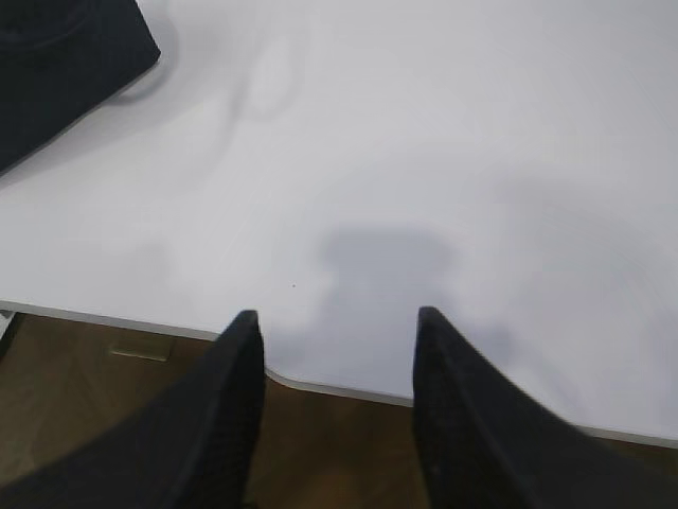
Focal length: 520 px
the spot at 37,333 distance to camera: 108.9 centimetres
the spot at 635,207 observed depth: 42.3 centimetres
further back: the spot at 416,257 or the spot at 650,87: The spot at 650,87
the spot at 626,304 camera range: 37.4 centimetres
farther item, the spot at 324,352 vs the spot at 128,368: The spot at 128,368
